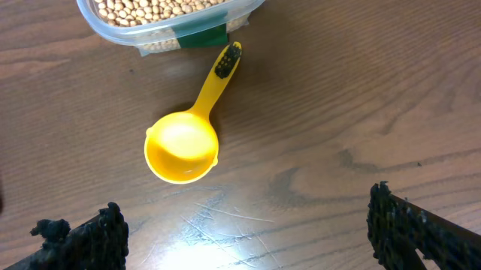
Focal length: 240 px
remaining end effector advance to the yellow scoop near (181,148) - 13cm
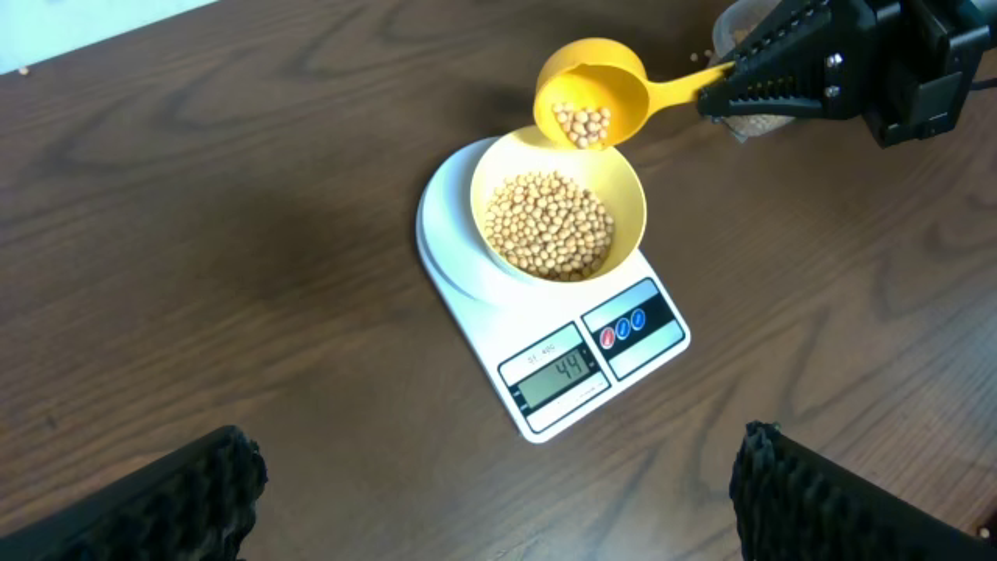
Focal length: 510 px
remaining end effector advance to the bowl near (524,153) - 30cm
